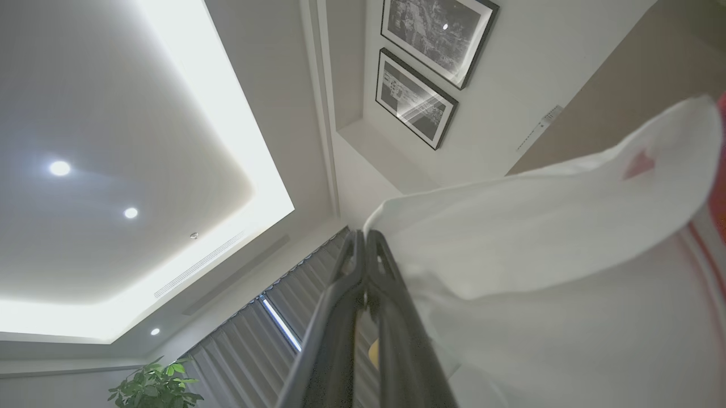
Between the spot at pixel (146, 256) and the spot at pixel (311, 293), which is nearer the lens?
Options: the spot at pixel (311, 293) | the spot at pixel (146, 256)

the spot at pixel (146, 256)

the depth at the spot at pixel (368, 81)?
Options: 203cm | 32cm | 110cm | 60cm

203cm

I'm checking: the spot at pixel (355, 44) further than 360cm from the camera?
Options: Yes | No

No

